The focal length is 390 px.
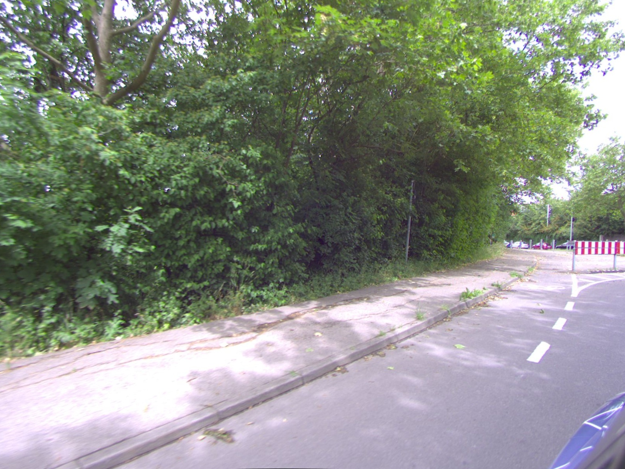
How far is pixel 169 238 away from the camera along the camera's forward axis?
5.67 m

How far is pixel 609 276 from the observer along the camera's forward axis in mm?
13815

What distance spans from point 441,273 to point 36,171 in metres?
10.2

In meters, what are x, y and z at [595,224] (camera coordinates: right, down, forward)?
(44.84, -1.52, 64.97)

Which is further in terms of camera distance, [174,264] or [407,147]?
[407,147]

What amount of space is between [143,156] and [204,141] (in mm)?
1142

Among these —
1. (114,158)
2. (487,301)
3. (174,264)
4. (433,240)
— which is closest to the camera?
(114,158)

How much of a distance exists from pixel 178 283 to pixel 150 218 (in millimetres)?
1127

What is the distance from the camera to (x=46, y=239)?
4.24 m

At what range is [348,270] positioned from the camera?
9.97 m

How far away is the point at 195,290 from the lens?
21.5 feet

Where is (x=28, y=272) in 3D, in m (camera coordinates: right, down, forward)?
(-3.27, 0.42, 4.26)

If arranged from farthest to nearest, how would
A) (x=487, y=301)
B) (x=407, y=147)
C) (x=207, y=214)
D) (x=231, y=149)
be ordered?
(x=407, y=147) → (x=487, y=301) → (x=231, y=149) → (x=207, y=214)

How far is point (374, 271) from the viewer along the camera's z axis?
9605 mm

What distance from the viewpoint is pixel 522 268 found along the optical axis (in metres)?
15.1

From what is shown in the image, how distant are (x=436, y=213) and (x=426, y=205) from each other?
2.81 ft

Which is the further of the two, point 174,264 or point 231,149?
point 231,149

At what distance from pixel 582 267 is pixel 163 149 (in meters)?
18.5

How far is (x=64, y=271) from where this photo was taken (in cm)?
452

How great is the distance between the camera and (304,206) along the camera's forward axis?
9.18 metres

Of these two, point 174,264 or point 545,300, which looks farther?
point 545,300

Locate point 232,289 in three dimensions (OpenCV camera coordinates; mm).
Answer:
(-1453, 958, 6967)

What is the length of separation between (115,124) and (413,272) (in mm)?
8549
